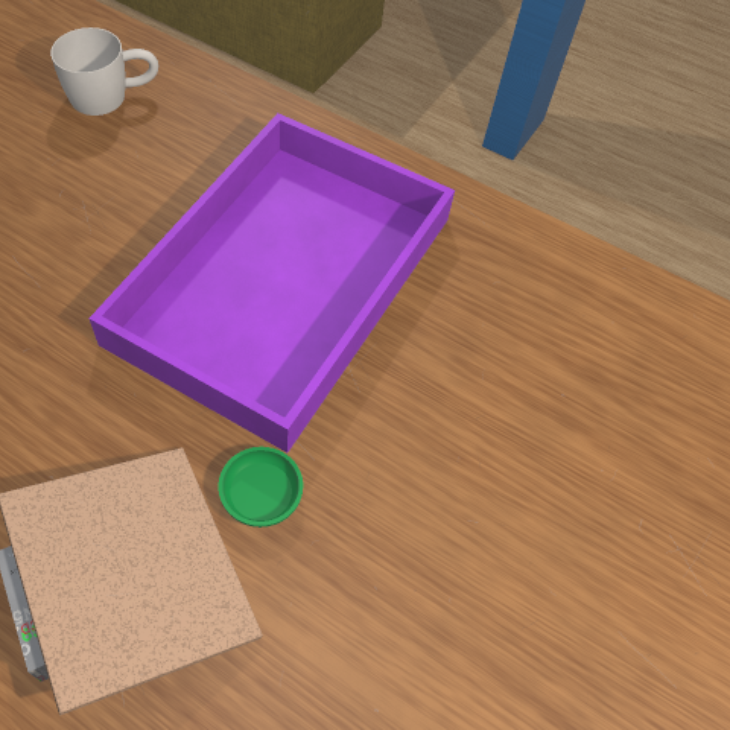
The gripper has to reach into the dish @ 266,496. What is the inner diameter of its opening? roughly 60 mm
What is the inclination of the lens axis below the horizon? roughly 58 deg
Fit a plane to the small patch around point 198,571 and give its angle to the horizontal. roughly 16 deg
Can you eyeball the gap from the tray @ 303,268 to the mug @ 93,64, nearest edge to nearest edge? roughly 153 mm
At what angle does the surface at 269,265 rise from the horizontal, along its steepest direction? roughly 0 deg
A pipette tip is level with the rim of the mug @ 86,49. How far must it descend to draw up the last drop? roughly 57 mm
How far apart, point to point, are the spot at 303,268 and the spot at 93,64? roughly 357 mm
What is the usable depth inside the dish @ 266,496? roughly 12 mm
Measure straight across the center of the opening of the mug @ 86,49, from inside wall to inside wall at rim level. roughly 70 mm
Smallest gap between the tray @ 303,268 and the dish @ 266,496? roughly 8 mm
